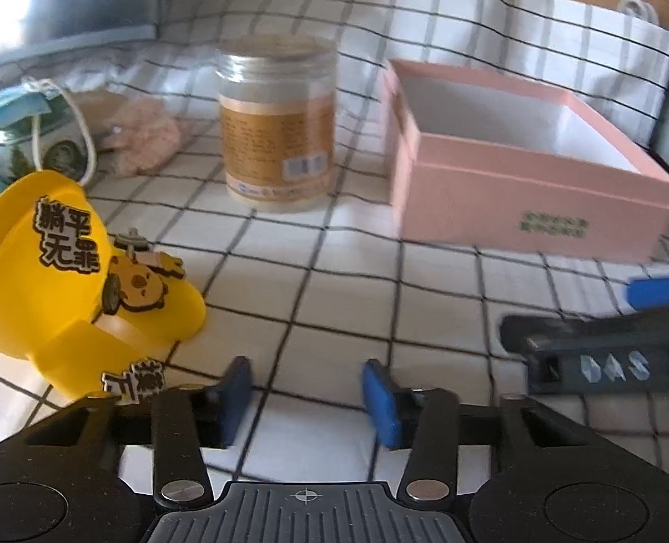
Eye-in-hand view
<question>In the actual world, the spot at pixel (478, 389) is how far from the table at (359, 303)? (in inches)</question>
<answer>about 2.8 inches</answer>
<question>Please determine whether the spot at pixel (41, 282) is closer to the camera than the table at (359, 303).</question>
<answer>yes</answer>
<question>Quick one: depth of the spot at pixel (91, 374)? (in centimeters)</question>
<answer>about 13.5 centimeters</answer>
